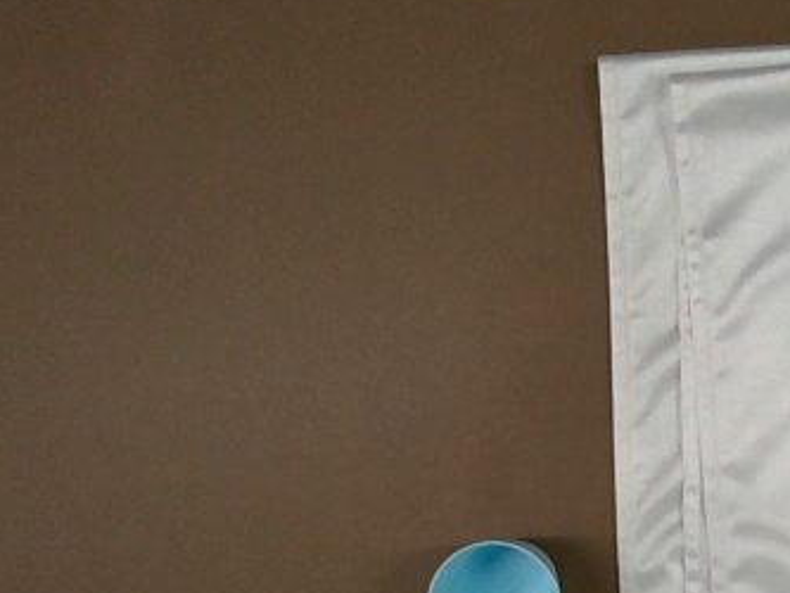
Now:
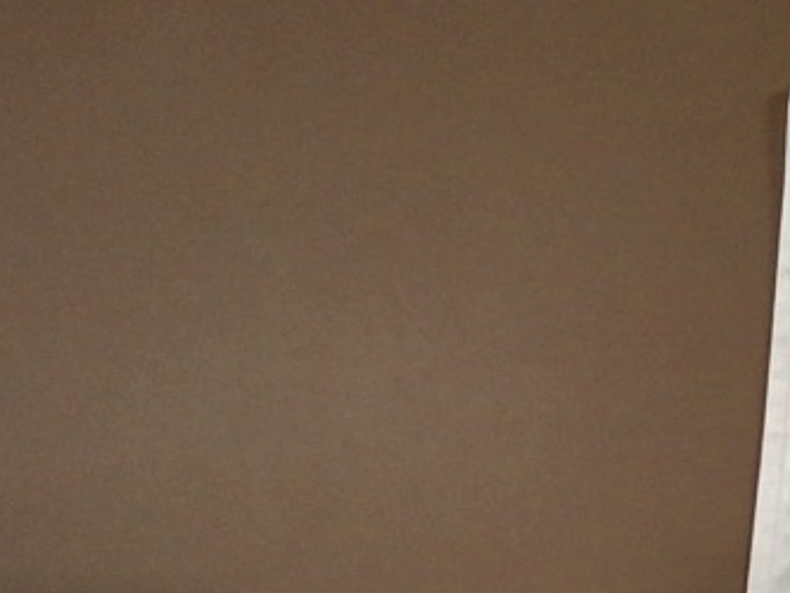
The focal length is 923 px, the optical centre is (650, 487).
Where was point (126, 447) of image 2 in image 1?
[154, 384]
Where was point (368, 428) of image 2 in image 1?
[326, 348]
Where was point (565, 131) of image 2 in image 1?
[438, 113]
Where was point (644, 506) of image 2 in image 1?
[531, 380]
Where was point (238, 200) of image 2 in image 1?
[207, 194]
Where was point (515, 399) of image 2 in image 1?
[429, 314]
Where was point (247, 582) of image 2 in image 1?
[255, 470]
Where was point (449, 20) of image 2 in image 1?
[342, 40]
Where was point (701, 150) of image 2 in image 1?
[538, 114]
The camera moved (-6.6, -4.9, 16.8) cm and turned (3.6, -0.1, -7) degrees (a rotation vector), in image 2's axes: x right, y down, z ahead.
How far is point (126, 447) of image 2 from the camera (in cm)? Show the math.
In image 1: (154, 384)
Lens distortion: small
With the camera's turn undone = (154, 384) rotated by (-3.6, 0.1, 7) degrees = (172, 383)
Parallax in y = 383 - 447 = -64 px
Pixels from centre = 383 - 487 = -104 px
Depth = (focal length × move down - pixels from centre × move ahead) / parallax = (923 × (-4.9) - (-104) × 16.8) / (-64) = (-4522.7 - (-1747.2)) / (-64) = -2775.5 / (-64) = 43.4 cm
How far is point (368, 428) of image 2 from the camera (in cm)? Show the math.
In image 1: (326, 348)
Lens distortion: small
With the camera's turn undone = (326, 348) rotated by (-3.6, 0.1, 7) degrees = (346, 369)
Parallax in y = 369 - 428 = -59 px
Pixels from centre = 369 - 487 = -118 px
Depth = (focal length × move down - pixels from centre × move ahead) / parallax = (923 × (-4.9) - (-118) × 16.8) / (-59) = (-4522.7 - (-1982.4)) / (-59) = -2540.3 / (-59) = 43.1 cm
